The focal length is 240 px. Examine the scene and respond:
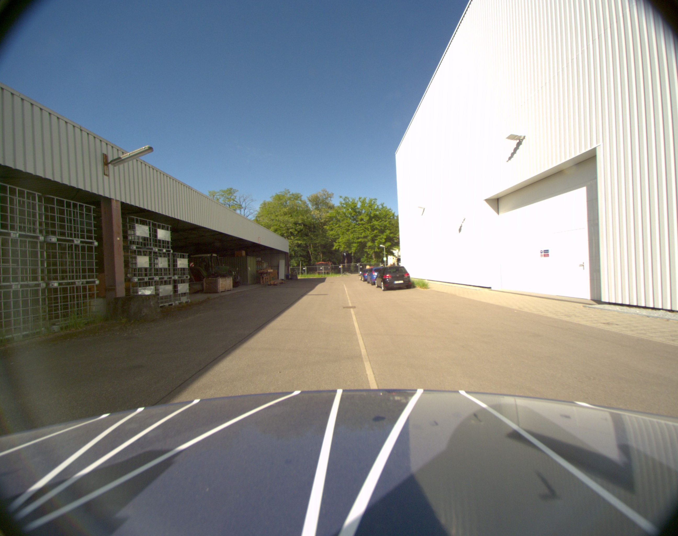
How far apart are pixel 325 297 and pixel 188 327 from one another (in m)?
7.23

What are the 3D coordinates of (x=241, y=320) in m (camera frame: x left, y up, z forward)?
(3.20, -1.62, 7.71)

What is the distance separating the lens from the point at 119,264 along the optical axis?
7.77 metres

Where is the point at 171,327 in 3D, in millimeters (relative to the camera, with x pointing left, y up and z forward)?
(5123, -1703, 7222)

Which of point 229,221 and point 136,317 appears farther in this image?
point 229,221

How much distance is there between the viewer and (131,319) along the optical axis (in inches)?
285

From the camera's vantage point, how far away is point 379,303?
10.8 meters

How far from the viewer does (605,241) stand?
20.7 feet

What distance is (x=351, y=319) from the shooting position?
26.1ft

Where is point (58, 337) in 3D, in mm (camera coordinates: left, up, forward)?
(7119, -1689, 6020)

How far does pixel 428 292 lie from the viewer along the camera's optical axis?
1302cm

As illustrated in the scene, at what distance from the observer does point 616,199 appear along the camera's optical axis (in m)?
6.05

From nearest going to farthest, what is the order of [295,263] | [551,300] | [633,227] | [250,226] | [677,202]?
[677,202]
[633,227]
[551,300]
[250,226]
[295,263]

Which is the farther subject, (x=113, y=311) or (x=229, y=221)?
(x=229, y=221)

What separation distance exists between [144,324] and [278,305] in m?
4.64

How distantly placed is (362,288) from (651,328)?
14096mm

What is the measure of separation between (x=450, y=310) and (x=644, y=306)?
4269 mm

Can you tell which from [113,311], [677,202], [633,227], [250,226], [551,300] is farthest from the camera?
[250,226]

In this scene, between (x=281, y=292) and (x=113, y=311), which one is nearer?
(x=113, y=311)

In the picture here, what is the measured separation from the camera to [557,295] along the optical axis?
8.56m

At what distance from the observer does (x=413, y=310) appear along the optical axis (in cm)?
868

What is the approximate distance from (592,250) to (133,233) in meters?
15.0

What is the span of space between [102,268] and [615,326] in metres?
15.4
